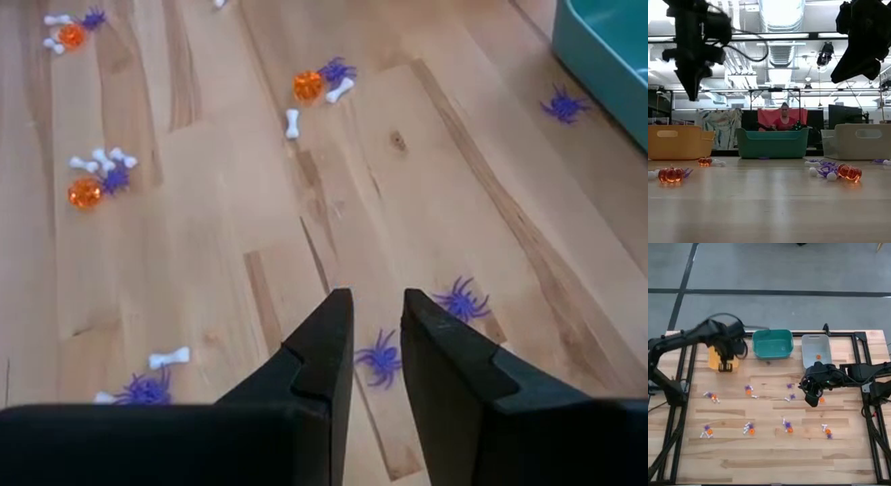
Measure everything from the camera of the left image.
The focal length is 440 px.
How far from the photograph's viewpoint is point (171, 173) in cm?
33.3

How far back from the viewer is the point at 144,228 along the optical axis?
0.315 m

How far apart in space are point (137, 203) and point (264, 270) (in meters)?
0.118

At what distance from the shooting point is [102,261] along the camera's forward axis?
31.0cm

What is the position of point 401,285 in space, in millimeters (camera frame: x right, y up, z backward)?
(47, -26, -264)

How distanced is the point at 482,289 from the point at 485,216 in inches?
1.93

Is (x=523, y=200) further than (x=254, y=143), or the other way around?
(x=254, y=143)

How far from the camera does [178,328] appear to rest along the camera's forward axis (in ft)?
0.911

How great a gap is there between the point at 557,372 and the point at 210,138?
0.934ft

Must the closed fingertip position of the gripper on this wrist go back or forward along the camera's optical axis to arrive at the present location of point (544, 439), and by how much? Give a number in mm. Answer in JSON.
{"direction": "back", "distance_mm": 62}

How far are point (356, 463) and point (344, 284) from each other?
10.0 centimetres

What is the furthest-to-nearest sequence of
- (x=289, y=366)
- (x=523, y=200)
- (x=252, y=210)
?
(x=252, y=210)
(x=523, y=200)
(x=289, y=366)

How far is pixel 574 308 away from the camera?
0.788 feet

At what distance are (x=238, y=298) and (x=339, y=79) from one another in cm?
18.8

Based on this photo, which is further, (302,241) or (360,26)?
(360,26)

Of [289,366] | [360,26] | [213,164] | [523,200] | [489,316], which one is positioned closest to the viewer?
[289,366]

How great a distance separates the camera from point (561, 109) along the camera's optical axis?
29.6 centimetres

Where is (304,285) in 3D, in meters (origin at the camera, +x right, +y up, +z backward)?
(-0.012, -0.027, -0.275)

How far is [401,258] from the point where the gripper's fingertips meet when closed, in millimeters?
167

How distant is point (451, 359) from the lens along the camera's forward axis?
70 mm

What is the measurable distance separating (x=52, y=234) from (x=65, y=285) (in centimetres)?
4.6

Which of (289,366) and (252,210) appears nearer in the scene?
(289,366)

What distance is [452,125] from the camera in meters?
0.307

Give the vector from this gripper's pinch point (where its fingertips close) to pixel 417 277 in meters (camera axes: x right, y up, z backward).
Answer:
(0.042, -0.003, -0.156)

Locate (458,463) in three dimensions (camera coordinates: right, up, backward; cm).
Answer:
(2.2, -3.6, -7.0)

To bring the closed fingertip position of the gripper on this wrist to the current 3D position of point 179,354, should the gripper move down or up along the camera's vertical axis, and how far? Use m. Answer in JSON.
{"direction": "down", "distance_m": 0.049}

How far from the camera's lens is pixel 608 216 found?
0.259 m
